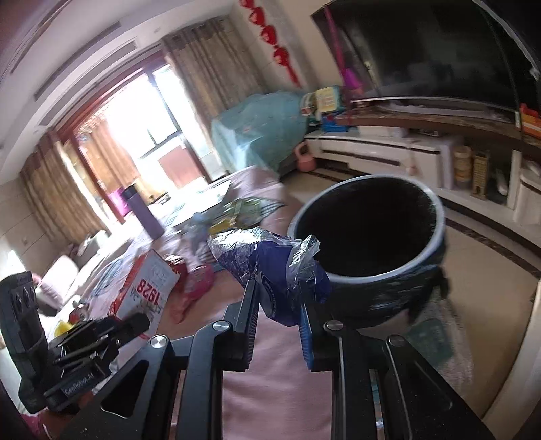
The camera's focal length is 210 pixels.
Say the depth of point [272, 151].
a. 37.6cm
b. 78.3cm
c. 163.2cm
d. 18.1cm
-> c. 163.2cm
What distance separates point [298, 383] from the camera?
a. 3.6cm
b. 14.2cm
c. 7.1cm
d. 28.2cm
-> b. 14.2cm
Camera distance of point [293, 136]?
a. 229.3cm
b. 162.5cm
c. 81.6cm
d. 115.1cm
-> b. 162.5cm
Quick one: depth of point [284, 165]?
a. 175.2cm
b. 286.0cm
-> a. 175.2cm
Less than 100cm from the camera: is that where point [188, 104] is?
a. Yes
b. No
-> b. No
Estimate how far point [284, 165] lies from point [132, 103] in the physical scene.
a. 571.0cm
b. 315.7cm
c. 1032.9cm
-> b. 315.7cm
